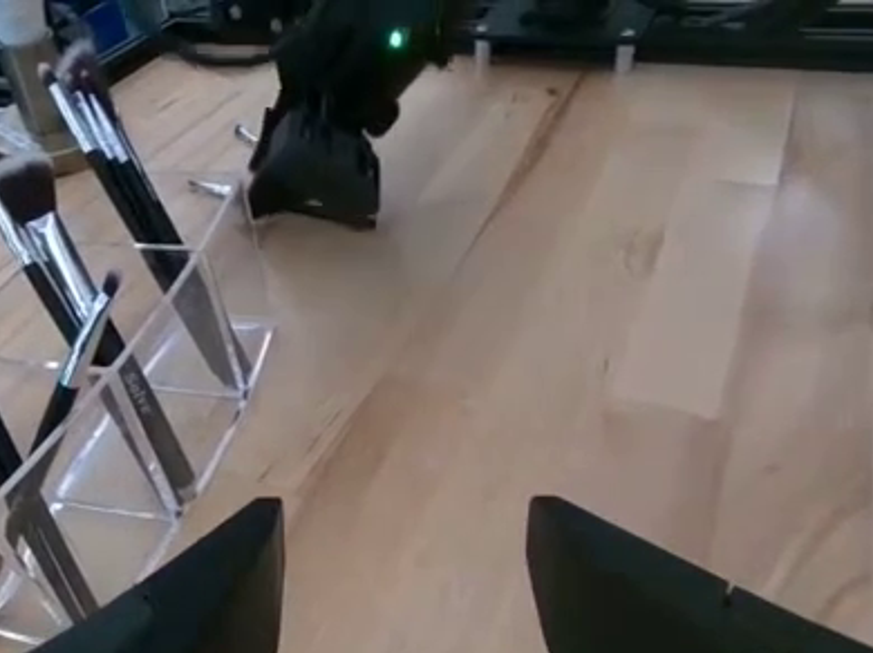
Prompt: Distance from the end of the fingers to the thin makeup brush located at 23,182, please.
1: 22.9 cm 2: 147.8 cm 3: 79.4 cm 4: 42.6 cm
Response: 1

